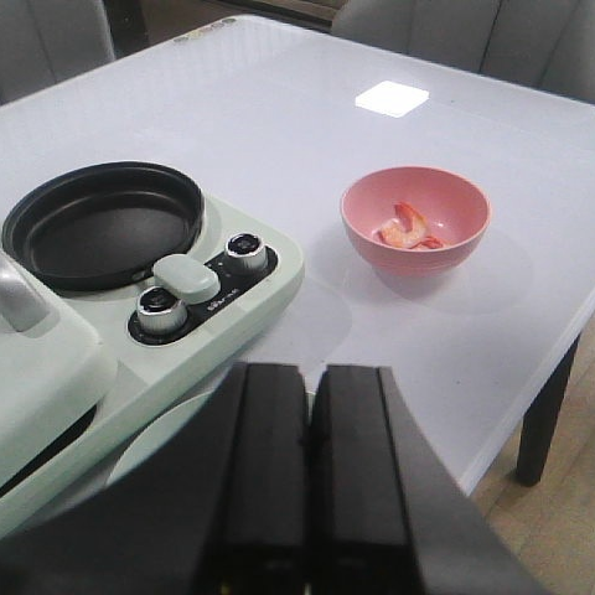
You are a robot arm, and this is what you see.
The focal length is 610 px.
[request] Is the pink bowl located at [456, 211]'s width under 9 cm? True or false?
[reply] False.
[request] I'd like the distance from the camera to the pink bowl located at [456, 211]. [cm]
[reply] Approx. 58.7 cm.
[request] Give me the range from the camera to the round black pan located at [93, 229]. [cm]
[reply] Approx. 55.2 cm.
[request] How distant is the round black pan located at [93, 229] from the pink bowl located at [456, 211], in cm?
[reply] Approx. 34.0 cm.
